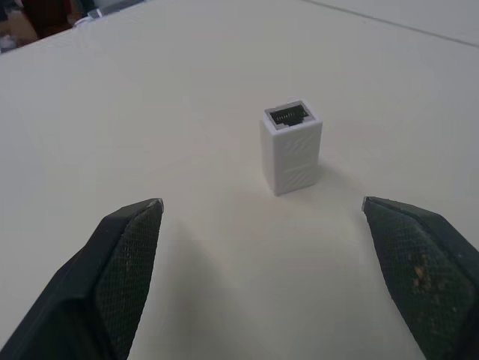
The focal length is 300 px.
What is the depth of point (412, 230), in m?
0.072
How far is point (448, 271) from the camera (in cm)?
6.1
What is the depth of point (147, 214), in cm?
8.7
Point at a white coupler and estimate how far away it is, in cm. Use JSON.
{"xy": [291, 147], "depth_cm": 11.5}
